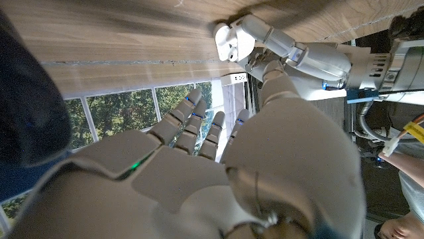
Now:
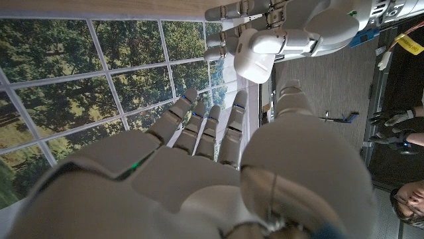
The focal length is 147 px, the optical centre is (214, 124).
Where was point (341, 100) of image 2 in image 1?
hidden
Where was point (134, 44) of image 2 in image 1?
[127, 113]
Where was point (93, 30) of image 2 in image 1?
[87, 106]
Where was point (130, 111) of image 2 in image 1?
hidden
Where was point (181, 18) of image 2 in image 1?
[174, 83]
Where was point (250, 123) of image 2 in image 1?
hidden
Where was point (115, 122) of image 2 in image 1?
hidden
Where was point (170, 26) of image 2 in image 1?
[163, 92]
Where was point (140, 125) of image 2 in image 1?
hidden
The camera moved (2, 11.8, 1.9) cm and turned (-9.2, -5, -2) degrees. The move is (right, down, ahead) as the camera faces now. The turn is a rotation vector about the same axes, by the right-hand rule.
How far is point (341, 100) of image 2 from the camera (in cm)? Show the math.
In image 1: hidden, so can't triangulate
Depth by eye ≈ 154.4 cm
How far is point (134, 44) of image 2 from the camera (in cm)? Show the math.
In image 1: (127, 113)
Lens distortion: small, but non-square pixels can throw off triangulation
Depth by eye ≈ 48.3 cm
